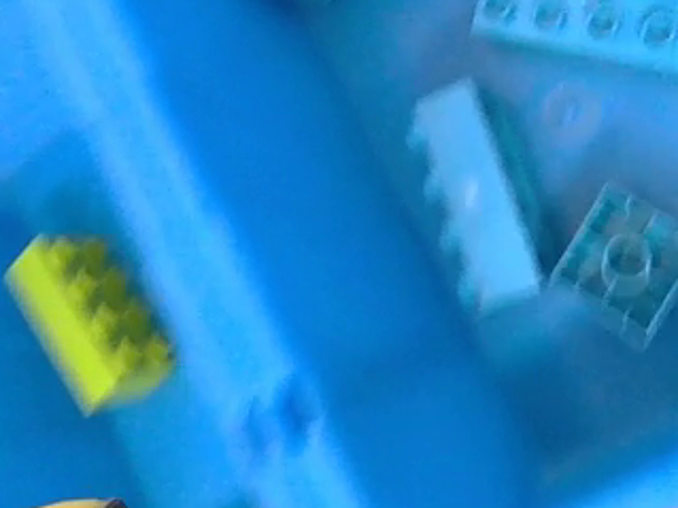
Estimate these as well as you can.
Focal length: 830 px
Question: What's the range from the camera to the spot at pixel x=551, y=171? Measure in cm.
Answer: 25.9 centimeters, roughly.

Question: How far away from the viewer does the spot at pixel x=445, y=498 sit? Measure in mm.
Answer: 198 millimeters, roughly.

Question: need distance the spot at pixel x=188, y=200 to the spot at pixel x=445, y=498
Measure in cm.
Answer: Around 9.2 centimeters, point to point.

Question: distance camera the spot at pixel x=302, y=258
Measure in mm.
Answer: Looks like 204 millimeters.

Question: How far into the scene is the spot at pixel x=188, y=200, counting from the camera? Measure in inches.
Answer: It's about 7.4 inches away.

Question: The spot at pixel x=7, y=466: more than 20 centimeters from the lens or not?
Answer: Yes.

